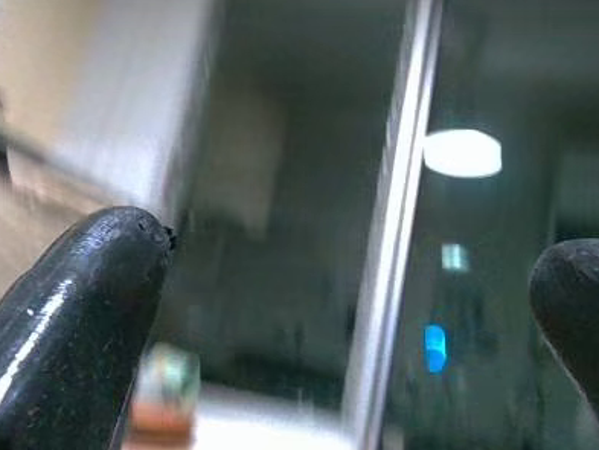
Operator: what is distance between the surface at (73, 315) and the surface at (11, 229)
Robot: Somewhere around 322 millimeters.
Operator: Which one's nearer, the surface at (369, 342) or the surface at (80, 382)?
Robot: That's the surface at (80, 382).
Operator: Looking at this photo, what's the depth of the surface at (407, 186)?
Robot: It's 1137 millimeters away.
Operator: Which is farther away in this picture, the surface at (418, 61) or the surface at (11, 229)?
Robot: Farther: the surface at (418, 61)
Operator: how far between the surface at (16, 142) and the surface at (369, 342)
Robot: Just about 790 millimeters.
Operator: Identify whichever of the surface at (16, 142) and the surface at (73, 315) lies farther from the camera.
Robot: The surface at (16, 142) is deeper.
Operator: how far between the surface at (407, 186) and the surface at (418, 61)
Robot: It comes to 249 millimeters.
